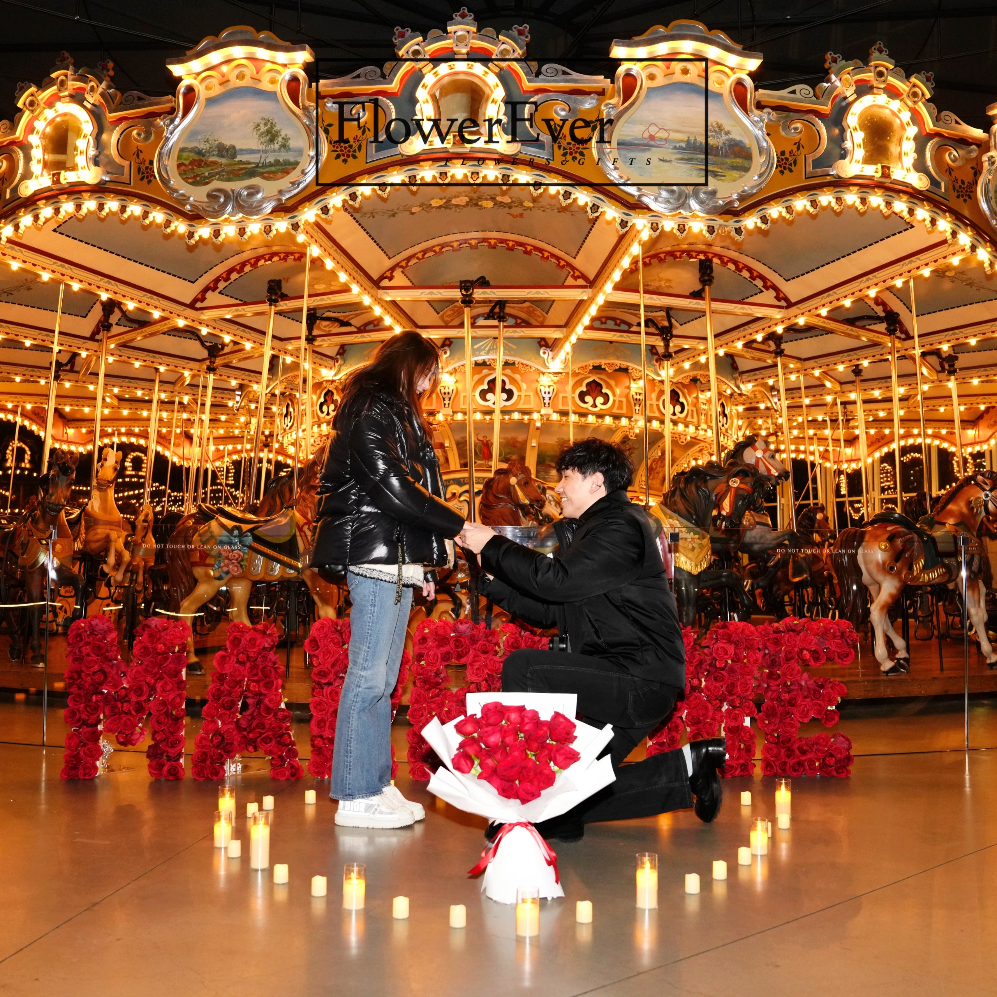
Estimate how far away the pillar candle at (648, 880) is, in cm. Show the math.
Endpoints: (647, 852), (646, 908)
Actual size ≈ 15.2 cm
Apparent size = √((647 − 646)² + (908 − 852)²) = 56 px
Focal length ≈ 1040 px
Distance from the camera = focal length × actual size ÷ apparent size = 1040 × 15.2 ÷ 56 = 282.3 cm
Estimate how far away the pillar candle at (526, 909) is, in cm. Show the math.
Endpoints: (528, 887), (527, 936)
Actual size ≈ 12.2 cm
Apparent size = √((528 − 527)² + (936 − 887)²) = 49 px
Distance from the camera = focal length × actual size ÷ apparent size = 1040 × 12.2 ÷ 49 = 258.9 cm
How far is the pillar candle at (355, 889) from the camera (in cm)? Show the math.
Endpoints: (354, 862), (354, 910)
Actual size ≈ 12.8 cm
Apparent size = 910 − 862 = 48 px
Distance from the camera = focal length × actual size ÷ apparent size = 1040 × 12.8 ÷ 48 = 277.3 cm
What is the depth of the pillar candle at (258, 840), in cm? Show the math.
Endpoints: (260, 811), (258, 869)
Actual size ≈ 17.7 cm
Apparent size = √((260 − 258)² + (869 − 811)²) = 58 px
Distance from the camera = focal length × actual size ÷ apparent size = 1040 × 17.7 ÷ 58 = 317.4 cm
